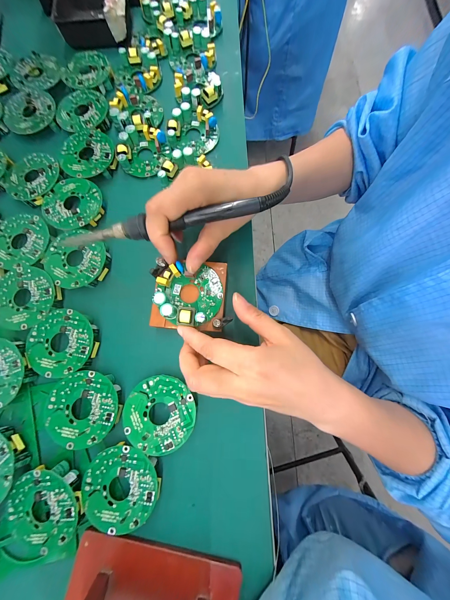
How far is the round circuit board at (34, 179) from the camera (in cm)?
24.1
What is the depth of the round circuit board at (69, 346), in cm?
20.5
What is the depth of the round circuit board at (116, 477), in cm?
18.0
